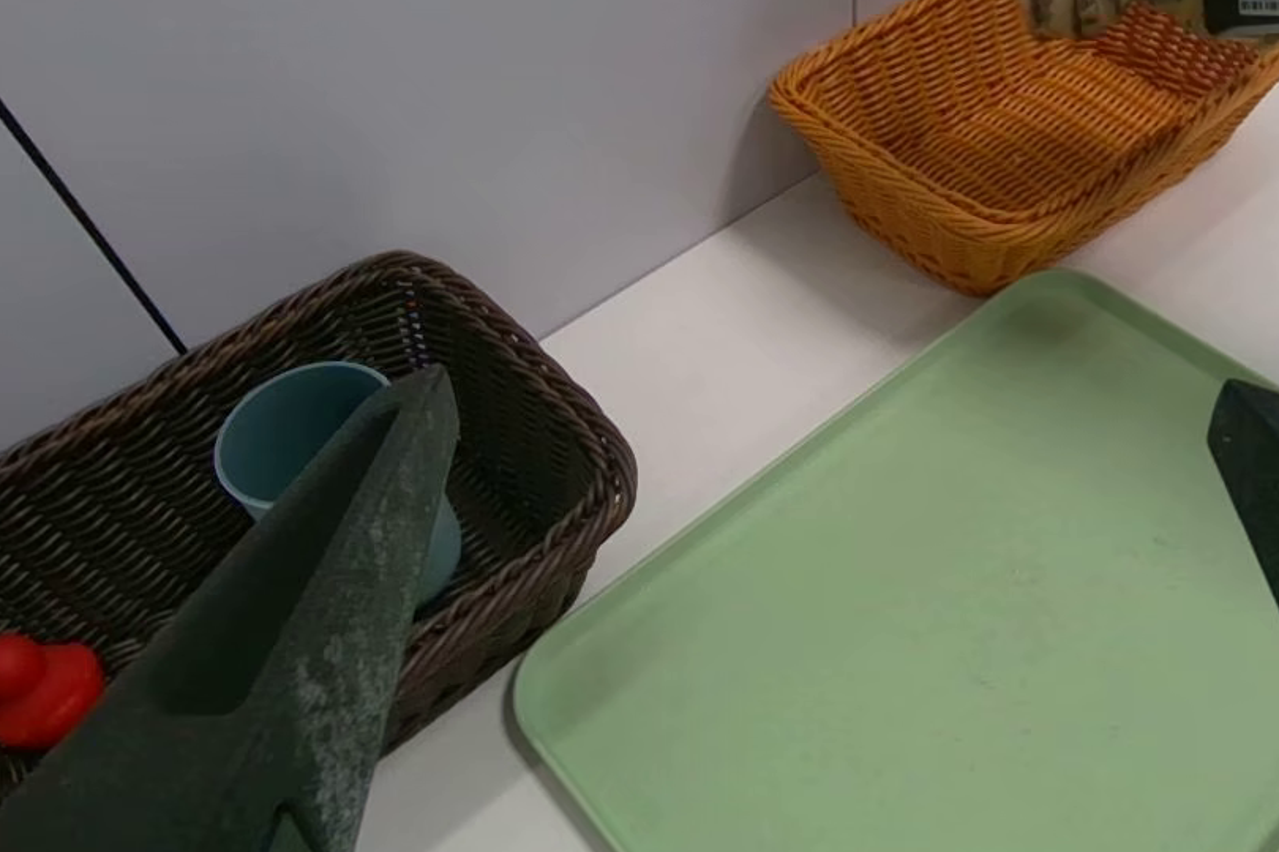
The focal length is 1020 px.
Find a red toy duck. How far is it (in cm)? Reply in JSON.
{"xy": [37, 683], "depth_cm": 41.9}
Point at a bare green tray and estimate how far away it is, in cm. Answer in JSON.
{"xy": [976, 653], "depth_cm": 44.0}
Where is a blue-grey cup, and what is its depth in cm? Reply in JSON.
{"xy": [288, 422], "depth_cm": 42.0}
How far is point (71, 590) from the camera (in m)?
0.45
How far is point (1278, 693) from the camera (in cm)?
41.7
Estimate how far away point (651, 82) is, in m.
0.53
